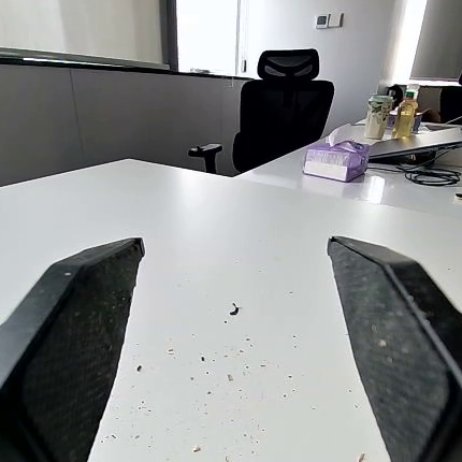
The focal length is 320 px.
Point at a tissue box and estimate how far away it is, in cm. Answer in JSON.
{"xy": [341, 161], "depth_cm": 63.7}
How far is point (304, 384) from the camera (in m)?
0.203
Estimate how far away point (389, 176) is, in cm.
70.0
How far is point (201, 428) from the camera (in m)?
0.175
